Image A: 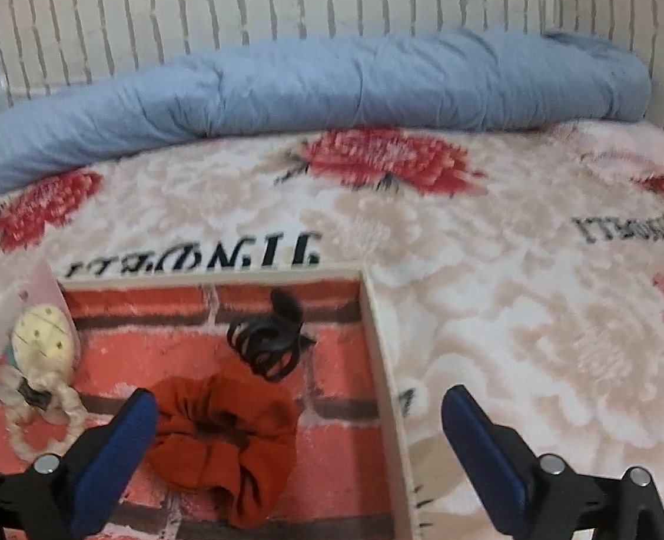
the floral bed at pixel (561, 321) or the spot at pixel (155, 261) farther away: The spot at pixel (155, 261).
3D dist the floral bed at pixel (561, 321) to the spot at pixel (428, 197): 8.3 inches.
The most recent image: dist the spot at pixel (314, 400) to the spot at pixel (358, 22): 40.2 inches.
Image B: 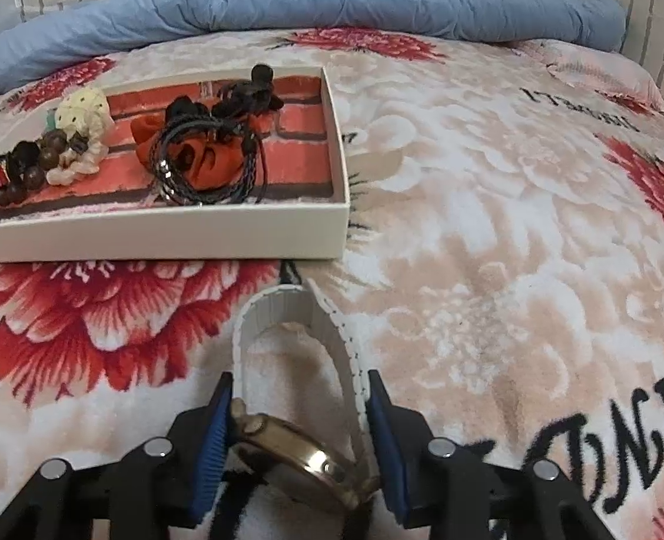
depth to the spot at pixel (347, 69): 15.5 inches.
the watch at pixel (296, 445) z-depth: 3.4 inches.
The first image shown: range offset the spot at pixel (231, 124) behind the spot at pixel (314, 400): 14.2 inches.
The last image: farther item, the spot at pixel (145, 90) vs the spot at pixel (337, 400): The spot at pixel (145, 90).
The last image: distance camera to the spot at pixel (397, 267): 7.4 inches.
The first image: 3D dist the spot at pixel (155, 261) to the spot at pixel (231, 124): 13.8 inches.
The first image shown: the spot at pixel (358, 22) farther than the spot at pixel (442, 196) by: 17.5 inches.
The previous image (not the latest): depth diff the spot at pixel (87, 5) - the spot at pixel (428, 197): 9.7 inches.
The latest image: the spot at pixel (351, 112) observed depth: 12.4 inches.
